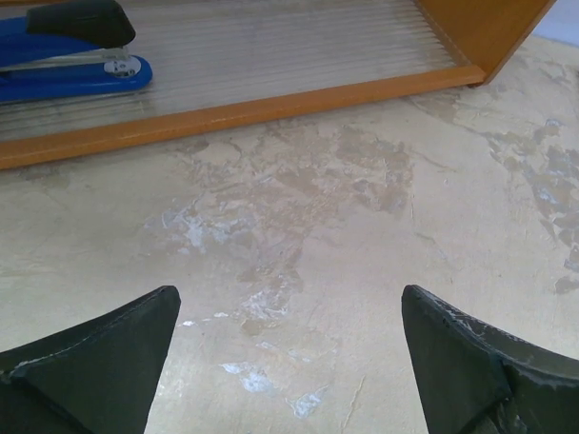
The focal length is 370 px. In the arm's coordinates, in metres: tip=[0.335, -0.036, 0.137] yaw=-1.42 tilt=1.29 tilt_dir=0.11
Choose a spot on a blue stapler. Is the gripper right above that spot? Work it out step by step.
Blue stapler: pixel (64, 49)
Where the gripper would land: (266, 344)
Error right in the picture ≈ -0.165 m
Error up in the picture ≈ 0.200 m
Picture right, in the arm's axes = (cos(yaw), sin(yaw)) = (cos(-1.42), sin(-1.42)) = (0.150, -0.989)
Picture up, in the arm's axes = (-sin(yaw), cos(yaw)) = (0.989, 0.150)
Move = error right × picture right + error up × picture up = -0.165 × (0.150, -0.989) + 0.200 × (0.989, 0.150) = (0.173, 0.193) m
Target = tip + move = (0.335, -0.036) + (0.173, 0.193) = (0.508, 0.157) m
Length of the move = √(0.173² + 0.193²) = 0.259 m
Lined up (within 0.02 m)? 0.259 ≥ 0.02, so no
